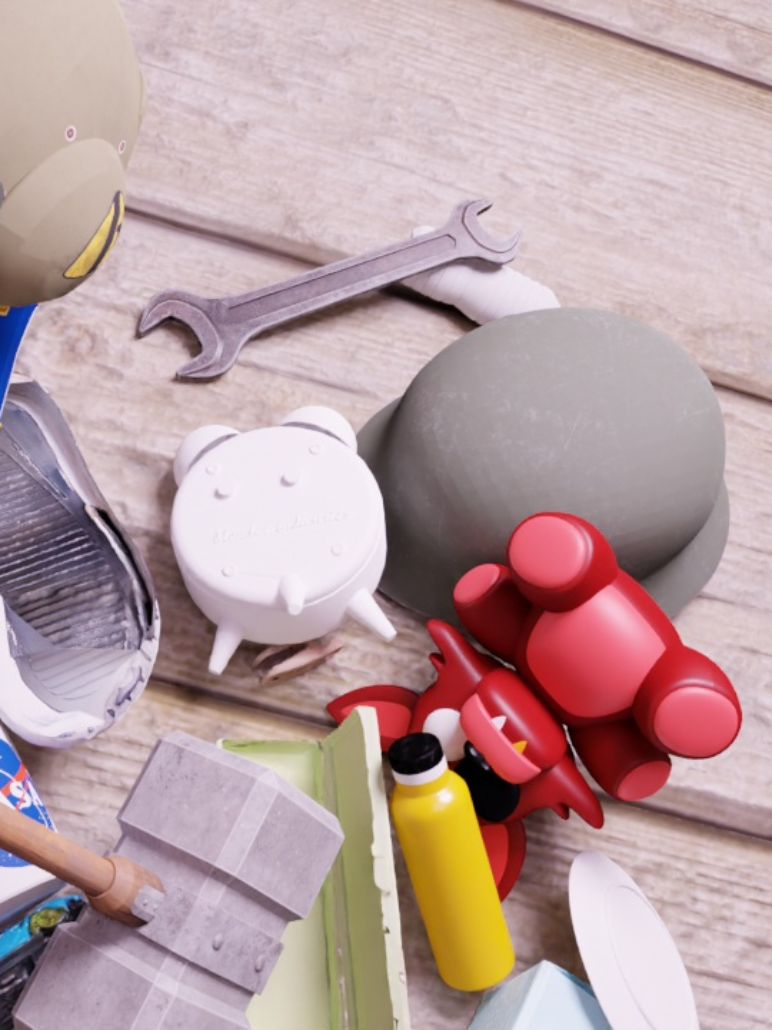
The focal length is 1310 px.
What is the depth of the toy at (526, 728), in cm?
73.4
